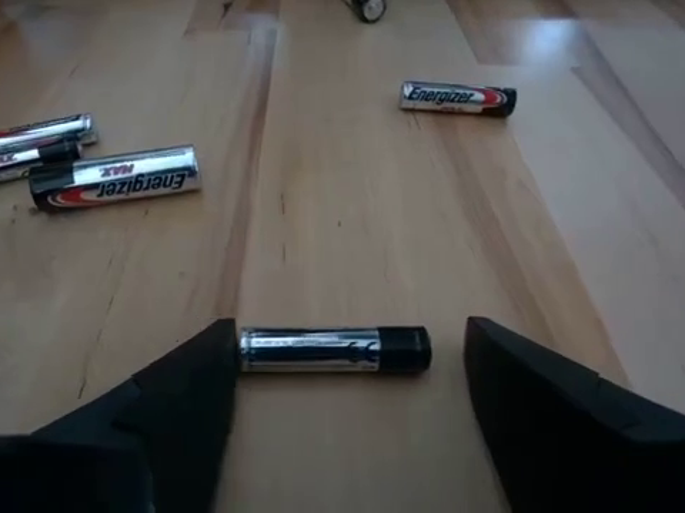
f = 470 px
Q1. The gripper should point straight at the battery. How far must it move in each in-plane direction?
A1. left by 0.2 cm, down by 0.1 cm

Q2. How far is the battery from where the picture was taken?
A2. 10.6 cm

